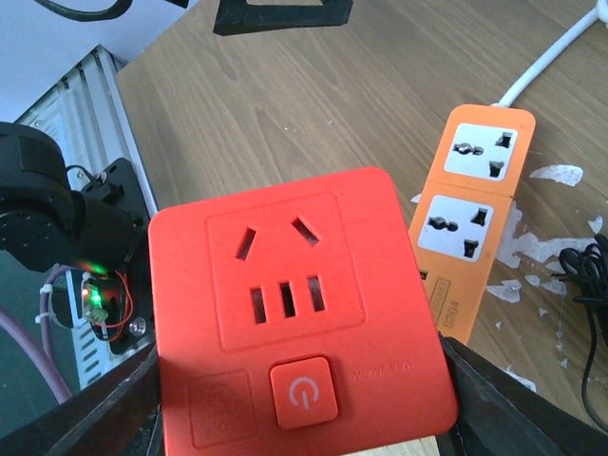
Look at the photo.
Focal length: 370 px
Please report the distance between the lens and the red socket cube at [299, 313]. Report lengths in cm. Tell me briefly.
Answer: Somewhere near 7.9cm.
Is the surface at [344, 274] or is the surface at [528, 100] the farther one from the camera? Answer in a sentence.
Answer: The surface at [528, 100] is more distant.
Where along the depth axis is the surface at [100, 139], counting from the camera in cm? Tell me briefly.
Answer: 43.7cm, roughly.
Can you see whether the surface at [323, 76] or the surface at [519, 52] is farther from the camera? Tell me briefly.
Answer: Probably the surface at [323, 76].
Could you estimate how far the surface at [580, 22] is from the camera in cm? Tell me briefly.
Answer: Estimated at 24.4cm.
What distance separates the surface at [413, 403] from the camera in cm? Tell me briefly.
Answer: Somewhere near 7.3cm.
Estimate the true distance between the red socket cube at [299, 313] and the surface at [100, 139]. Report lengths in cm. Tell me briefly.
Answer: Looks like 44.9cm.
